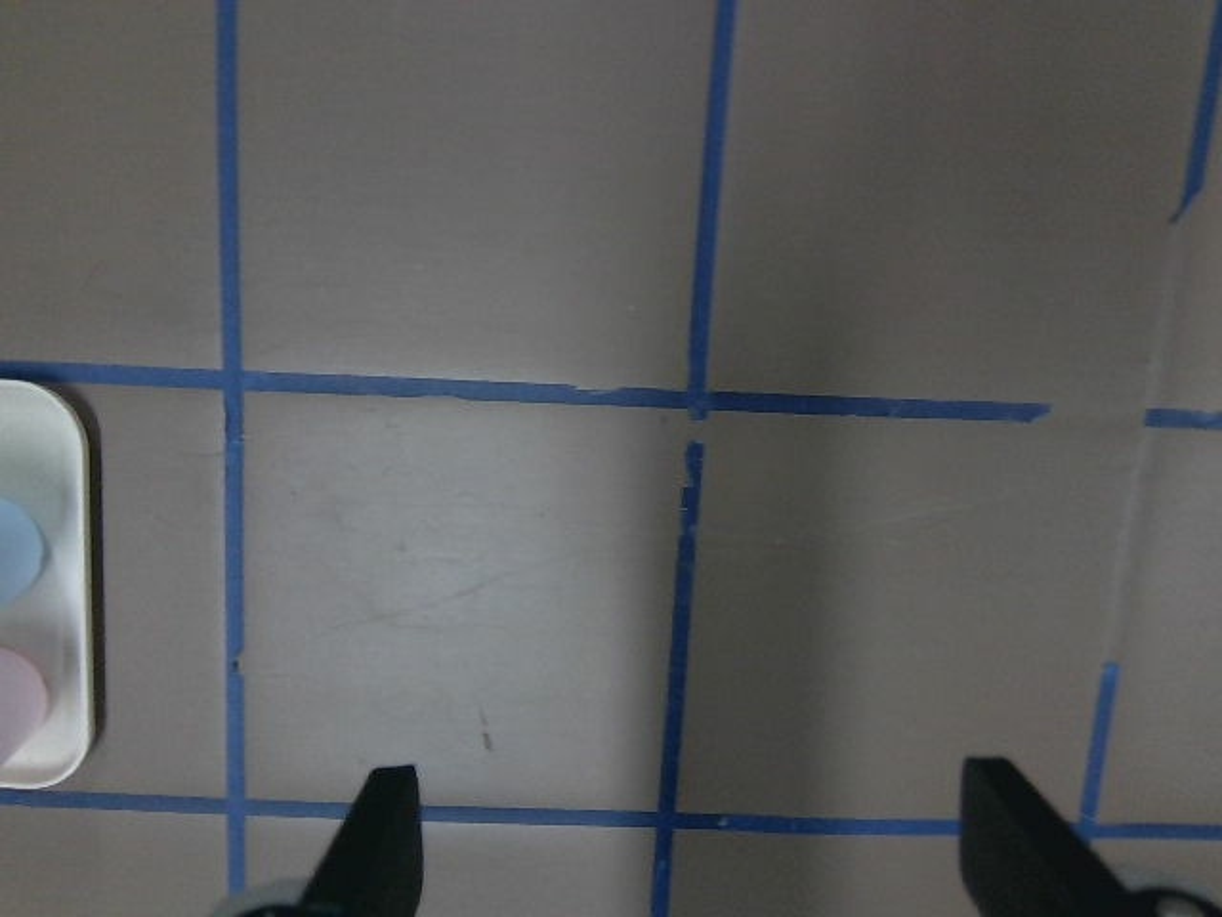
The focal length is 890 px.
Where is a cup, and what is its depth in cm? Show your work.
Position in the image: (23, 549)
Opposite edges: (21, 507), (21, 593)
Span in pixels = 593 - 507 = 86 px
Real span ≈ 4.5 cm
Distance from the camera = focal length * real span / span in pixels = 890 * 4.5 / 86 = 46.6 cm
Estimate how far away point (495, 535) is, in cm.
47.6
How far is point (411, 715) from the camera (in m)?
0.492
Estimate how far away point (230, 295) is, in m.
0.453
